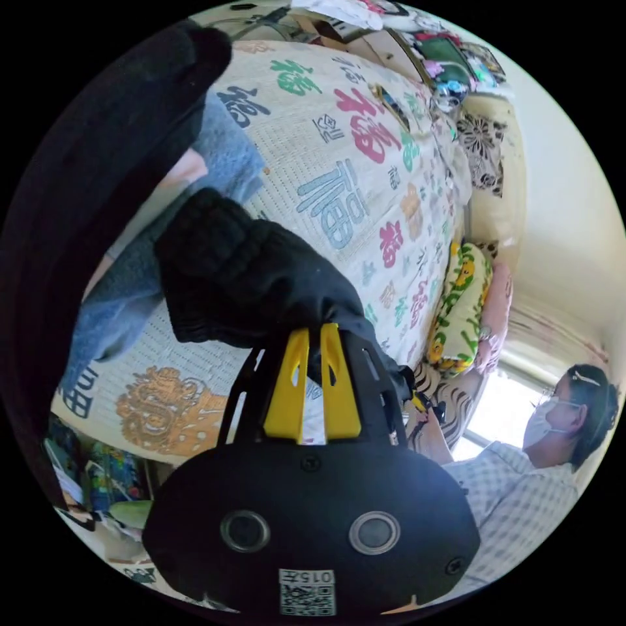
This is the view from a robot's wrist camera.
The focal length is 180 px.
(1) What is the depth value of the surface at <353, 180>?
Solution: About 0.316 m from the camera.
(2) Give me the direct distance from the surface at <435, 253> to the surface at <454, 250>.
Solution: About 0.423 m.
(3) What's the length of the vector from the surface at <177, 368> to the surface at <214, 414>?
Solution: ~0.118 m
